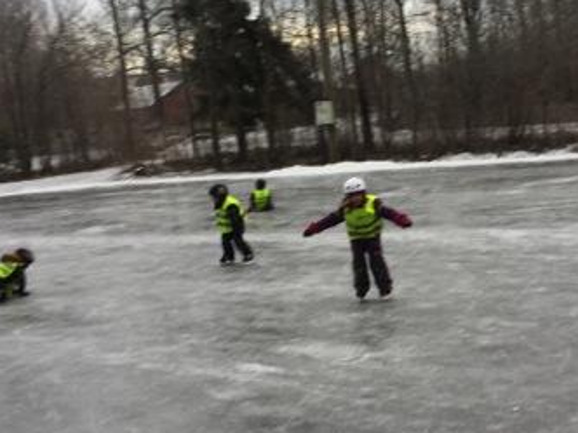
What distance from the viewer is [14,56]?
56.8 m

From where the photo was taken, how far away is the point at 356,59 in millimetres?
38159

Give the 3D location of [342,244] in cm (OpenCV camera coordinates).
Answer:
(82, 43, 1401)

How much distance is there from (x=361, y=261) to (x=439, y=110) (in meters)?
26.3

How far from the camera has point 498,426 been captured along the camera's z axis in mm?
5322

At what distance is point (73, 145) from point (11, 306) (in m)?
44.1

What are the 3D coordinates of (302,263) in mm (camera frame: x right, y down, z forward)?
(183, 646, 12594)

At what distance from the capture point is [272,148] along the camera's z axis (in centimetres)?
4029

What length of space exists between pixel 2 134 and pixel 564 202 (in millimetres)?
40432

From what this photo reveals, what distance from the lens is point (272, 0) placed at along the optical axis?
43.2 m

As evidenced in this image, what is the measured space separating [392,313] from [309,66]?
3667 centimetres

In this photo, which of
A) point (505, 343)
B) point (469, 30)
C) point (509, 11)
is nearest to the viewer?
point (505, 343)

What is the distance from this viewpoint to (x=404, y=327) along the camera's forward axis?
26.7ft

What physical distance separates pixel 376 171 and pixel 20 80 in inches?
1295

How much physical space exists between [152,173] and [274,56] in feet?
24.8

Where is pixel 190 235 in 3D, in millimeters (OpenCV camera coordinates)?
(-1819, 356, 17142)

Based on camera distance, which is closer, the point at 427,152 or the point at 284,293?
the point at 284,293

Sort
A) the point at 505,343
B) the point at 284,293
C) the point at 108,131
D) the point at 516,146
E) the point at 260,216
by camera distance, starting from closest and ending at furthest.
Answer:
the point at 505,343
the point at 284,293
the point at 260,216
the point at 516,146
the point at 108,131

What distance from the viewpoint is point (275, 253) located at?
548 inches

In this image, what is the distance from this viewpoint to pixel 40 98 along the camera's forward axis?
55.6 metres

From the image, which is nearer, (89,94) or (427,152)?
(427,152)

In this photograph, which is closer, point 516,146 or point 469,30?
point 516,146

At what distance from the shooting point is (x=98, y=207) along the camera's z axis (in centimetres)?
2643
